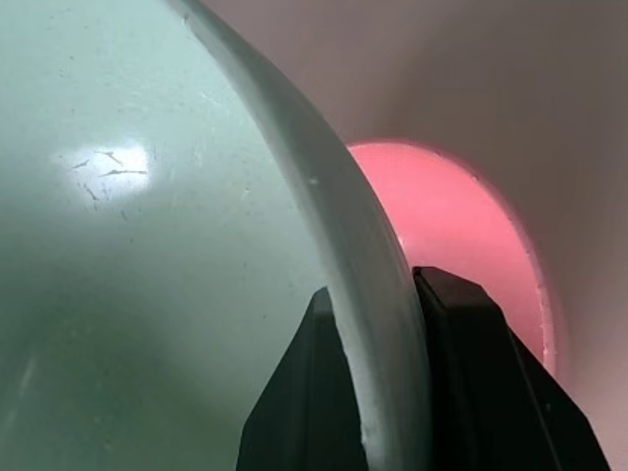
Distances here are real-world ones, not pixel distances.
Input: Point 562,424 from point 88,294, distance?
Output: 12.2 centimetres
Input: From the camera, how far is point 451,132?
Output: 24.4 centimetres
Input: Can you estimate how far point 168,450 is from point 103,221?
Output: 5.8 centimetres
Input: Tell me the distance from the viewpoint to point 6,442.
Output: 15.0 centimetres
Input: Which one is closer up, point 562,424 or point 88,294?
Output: Point 562,424
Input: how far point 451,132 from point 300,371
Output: 19.4 centimetres
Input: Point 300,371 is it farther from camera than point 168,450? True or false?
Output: False
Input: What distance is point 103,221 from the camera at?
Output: 14.6 centimetres
